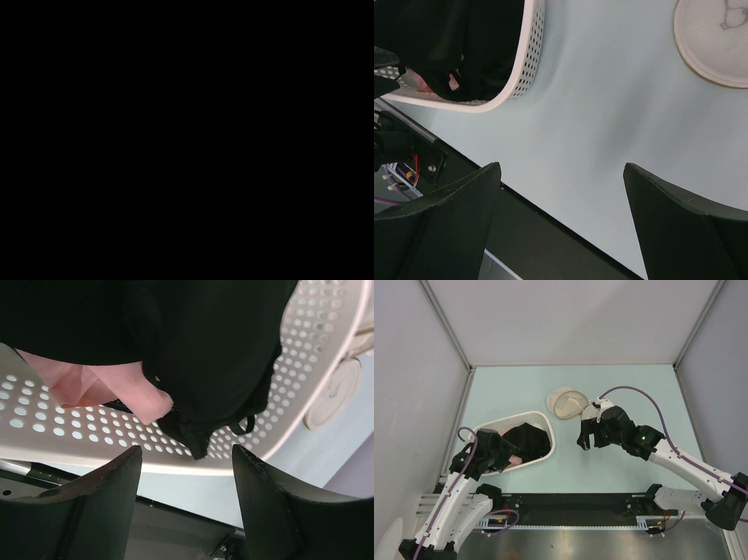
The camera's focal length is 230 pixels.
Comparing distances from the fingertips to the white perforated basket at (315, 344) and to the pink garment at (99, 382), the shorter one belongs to the pink garment.
